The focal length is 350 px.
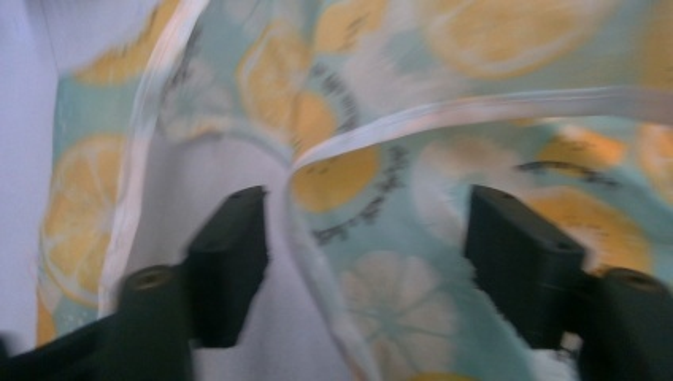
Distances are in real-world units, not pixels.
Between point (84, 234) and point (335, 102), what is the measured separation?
0.362 feet

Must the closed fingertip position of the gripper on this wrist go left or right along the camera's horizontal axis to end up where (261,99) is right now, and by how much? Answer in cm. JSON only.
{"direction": "left", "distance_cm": 4.2}

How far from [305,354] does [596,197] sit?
0.367 ft

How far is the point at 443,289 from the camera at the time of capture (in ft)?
0.350

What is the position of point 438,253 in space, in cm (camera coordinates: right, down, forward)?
(3.2, 2.0, 10.8)

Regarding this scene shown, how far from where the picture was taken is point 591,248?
0.112 m

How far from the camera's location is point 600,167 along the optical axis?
0.395ft

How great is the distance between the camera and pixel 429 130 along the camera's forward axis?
0.129 m

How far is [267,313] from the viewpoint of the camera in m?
0.118

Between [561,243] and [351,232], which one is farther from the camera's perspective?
[351,232]

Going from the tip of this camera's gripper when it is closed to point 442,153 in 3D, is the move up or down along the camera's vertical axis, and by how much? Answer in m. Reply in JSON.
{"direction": "up", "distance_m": 0.020}

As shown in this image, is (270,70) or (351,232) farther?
(270,70)

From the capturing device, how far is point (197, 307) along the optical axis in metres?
0.068

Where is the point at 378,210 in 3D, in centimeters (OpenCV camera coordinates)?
(1.5, 0.7, 12.4)

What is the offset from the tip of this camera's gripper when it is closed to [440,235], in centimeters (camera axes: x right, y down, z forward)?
(2.5, 0.8, 0.0)

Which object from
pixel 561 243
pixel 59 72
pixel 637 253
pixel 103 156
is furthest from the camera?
pixel 59 72

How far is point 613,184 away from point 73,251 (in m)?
0.198

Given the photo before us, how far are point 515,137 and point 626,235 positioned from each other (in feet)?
0.156

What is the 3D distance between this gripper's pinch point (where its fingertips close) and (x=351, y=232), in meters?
0.014

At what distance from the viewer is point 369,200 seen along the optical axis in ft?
0.415

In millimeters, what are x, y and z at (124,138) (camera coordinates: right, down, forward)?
(-94, -23, 153)

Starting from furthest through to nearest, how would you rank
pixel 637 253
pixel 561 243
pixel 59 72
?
1. pixel 59 72
2. pixel 637 253
3. pixel 561 243

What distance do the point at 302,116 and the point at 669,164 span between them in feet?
0.445

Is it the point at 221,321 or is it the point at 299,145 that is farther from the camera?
the point at 299,145

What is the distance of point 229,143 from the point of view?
14.8 cm

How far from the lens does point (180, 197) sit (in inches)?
5.51

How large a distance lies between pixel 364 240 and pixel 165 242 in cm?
7.1
